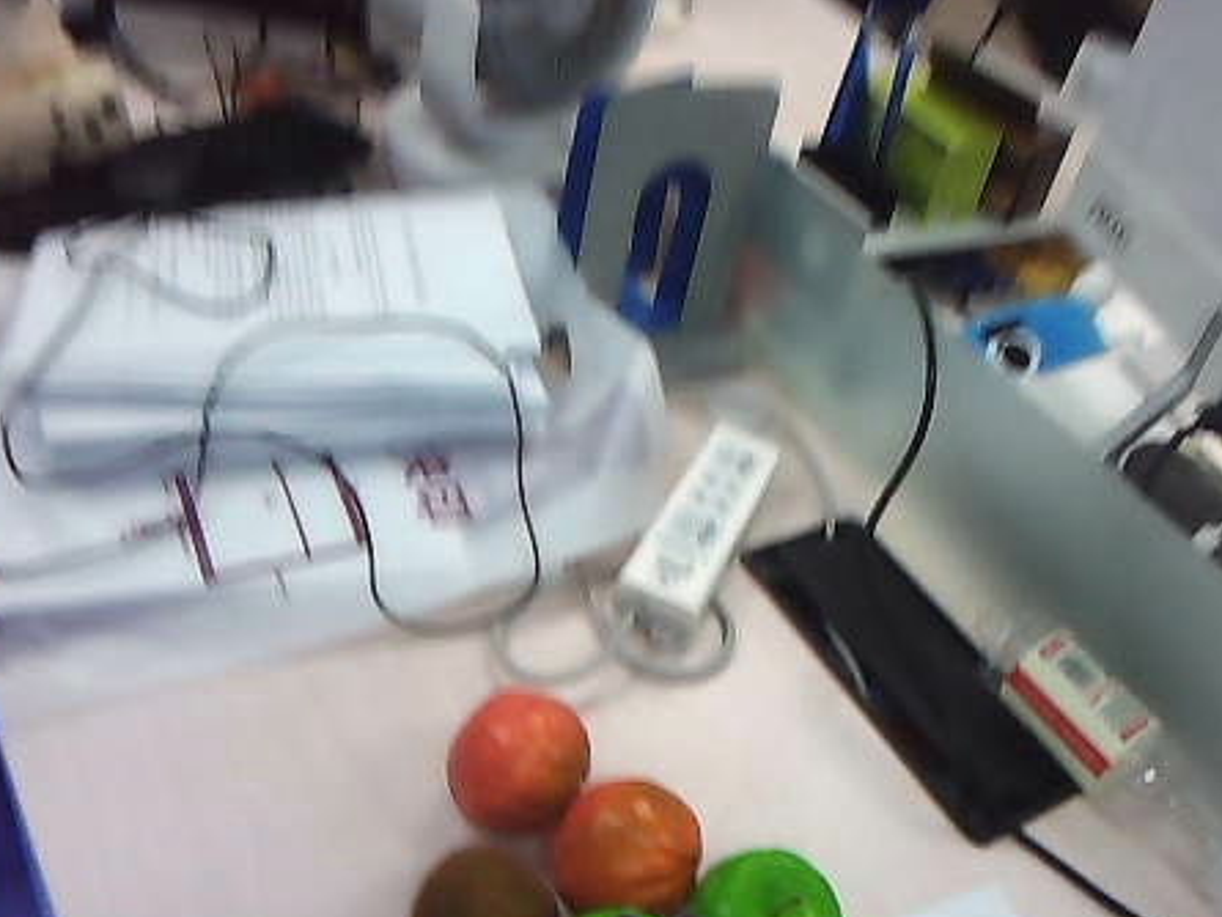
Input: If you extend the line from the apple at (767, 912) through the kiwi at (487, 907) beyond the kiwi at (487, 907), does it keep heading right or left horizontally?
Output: left
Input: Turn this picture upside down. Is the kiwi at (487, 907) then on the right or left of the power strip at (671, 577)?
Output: right
